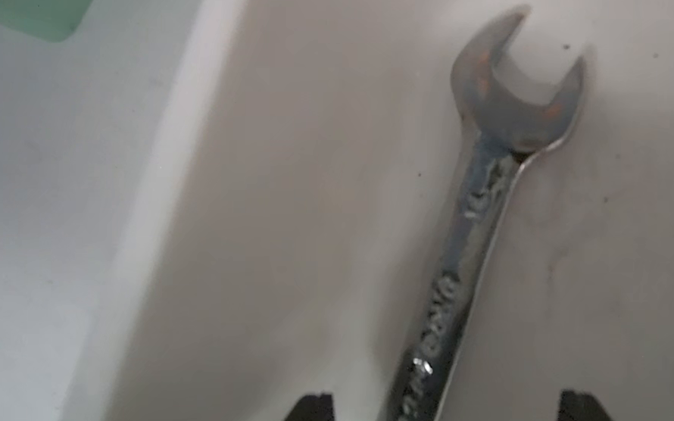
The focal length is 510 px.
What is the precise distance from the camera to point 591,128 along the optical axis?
4.07 inches

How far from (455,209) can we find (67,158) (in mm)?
97

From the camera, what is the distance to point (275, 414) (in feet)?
0.416

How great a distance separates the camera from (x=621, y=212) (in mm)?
102

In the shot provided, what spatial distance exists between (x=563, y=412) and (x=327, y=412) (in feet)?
0.146

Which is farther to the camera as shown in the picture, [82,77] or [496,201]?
[82,77]

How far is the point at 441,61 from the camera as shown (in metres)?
0.112

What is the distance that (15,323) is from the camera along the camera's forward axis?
0.146 meters

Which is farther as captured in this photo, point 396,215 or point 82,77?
point 82,77

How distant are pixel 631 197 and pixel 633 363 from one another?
32mm

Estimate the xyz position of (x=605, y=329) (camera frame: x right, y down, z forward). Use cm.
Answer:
(5.8, 2.4, 10.4)

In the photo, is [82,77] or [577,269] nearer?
[577,269]

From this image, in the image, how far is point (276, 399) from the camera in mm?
127

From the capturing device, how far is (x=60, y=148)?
14.2cm

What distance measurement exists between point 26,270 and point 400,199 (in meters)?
0.094

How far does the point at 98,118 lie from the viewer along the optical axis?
0.457 feet

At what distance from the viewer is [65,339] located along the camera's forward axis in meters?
0.142

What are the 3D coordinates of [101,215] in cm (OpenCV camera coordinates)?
(-5.5, 0.0, 13.9)

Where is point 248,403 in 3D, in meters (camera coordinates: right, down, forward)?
(-0.018, 0.039, 0.129)

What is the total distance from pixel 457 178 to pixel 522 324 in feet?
0.108

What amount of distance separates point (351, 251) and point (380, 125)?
0.028 meters
